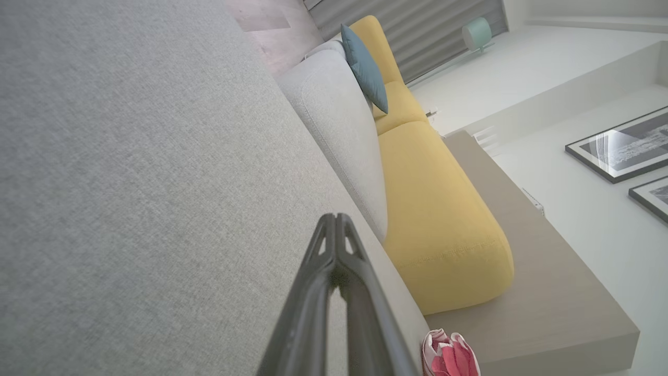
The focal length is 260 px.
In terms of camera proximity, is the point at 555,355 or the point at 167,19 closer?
the point at 167,19

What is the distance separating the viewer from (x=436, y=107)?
240.7 cm

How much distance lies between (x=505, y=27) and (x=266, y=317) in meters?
4.28

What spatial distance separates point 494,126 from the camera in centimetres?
184.0

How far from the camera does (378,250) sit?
51.8 cm

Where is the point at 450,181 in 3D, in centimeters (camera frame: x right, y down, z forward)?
(46.4, -7.1, 100.8)

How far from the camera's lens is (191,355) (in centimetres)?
14.4

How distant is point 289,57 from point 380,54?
4.012ft

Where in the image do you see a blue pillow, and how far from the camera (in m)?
(365, 68), 1.602 m

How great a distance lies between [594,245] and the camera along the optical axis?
3.532 feet

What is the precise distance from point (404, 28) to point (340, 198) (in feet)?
11.90

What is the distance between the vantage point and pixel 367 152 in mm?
896

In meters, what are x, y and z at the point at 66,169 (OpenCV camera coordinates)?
(-0.133, -0.015, 0.121)

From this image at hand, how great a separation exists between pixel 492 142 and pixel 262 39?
1.74 m

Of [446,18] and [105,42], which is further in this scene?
[446,18]

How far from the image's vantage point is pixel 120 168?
143mm

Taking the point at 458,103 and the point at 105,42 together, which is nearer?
the point at 105,42

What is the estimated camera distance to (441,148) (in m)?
1.29
